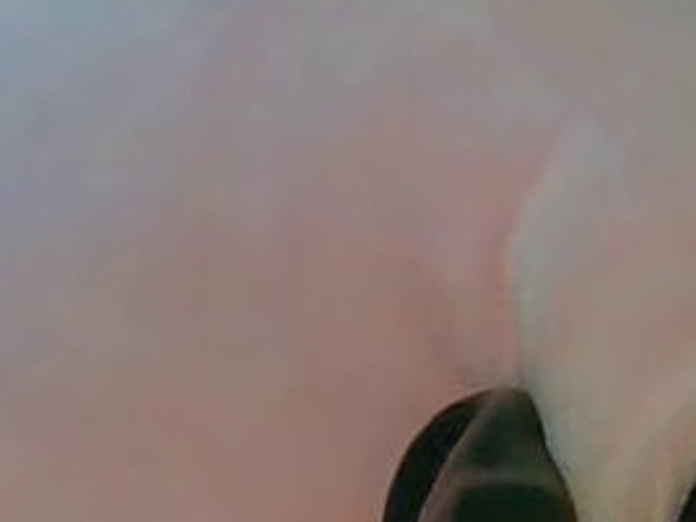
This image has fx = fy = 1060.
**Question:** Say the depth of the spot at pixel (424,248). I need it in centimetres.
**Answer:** 12.2 cm.

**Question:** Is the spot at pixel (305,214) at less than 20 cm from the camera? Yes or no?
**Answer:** yes

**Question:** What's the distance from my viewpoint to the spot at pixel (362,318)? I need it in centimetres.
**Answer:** About 12.2 cm.

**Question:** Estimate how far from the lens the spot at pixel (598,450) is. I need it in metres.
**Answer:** It's roughly 0.072 m from the lens.

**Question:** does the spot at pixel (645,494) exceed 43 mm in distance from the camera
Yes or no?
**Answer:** yes

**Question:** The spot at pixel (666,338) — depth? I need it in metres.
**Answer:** The spot at pixel (666,338) sits about 0.081 m away.

